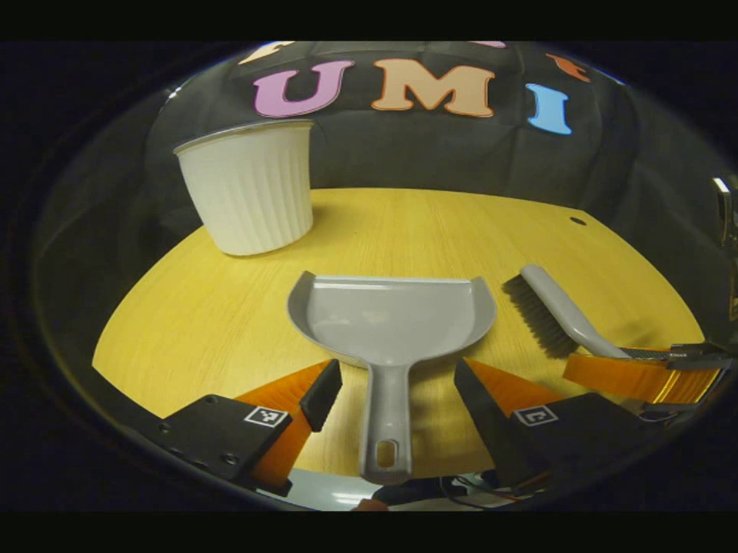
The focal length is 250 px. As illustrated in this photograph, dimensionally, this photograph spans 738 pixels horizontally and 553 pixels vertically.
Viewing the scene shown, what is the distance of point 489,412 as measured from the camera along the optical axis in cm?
8.4

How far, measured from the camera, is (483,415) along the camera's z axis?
0.296ft

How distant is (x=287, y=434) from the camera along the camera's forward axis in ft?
0.245

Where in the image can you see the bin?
(249, 187)

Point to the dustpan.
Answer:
[390, 315]

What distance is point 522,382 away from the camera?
0.095m

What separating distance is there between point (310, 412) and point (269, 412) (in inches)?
1.00

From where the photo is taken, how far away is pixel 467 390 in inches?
4.57

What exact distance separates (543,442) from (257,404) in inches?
4.58

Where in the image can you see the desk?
(215,323)

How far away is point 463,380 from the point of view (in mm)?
125

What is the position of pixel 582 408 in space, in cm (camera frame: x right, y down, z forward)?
(8.2, 6.0, 5.5)

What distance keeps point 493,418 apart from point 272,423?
0.296 feet

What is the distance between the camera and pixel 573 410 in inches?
2.22

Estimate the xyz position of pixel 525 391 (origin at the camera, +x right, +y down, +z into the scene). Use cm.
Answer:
(7.2, 6.2, 8.7)

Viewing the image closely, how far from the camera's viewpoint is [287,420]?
78mm
